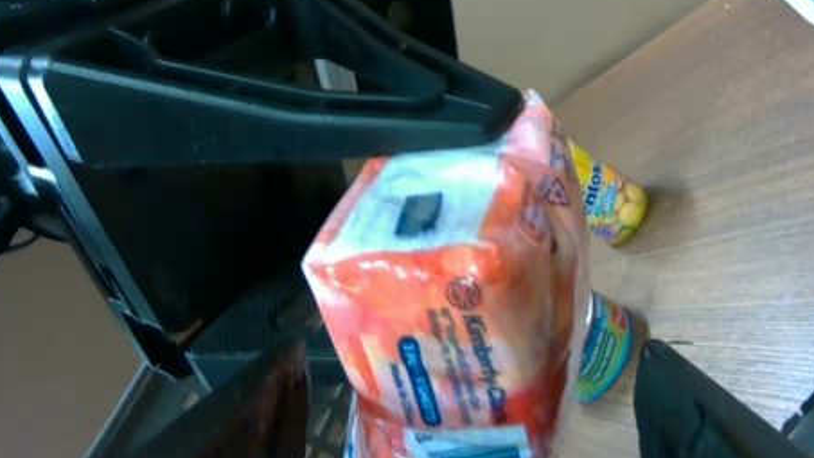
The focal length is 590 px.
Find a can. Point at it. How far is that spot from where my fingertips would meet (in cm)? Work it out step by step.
Where the fingertips would meet: pixel (470, 365), depth ≈ 9.5 cm
Can: pixel (608, 317), depth ≈ 38.1 cm
Ahead = object depth − fingertip depth = 38.1 − 9.5 = 28.6 cm
Right of the fingertips ≈ 8.9 cm
Down from the fingertips ≈ 7.4 cm
Distance = √(ahead² + right² + down²) = √(28.6² + 8.9² + 7.4²) = 30.9 cm
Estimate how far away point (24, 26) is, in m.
0.108
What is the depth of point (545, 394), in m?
0.073
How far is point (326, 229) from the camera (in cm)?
7.5
